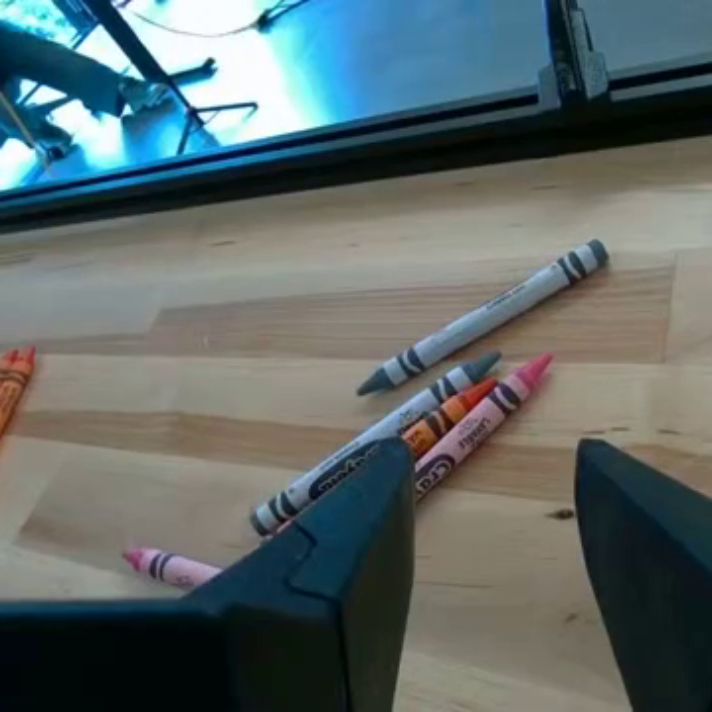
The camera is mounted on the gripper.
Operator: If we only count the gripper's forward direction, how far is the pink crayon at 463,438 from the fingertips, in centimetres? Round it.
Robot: approx. 7 centimetres
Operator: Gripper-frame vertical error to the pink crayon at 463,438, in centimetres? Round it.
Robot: down: 3 centimetres
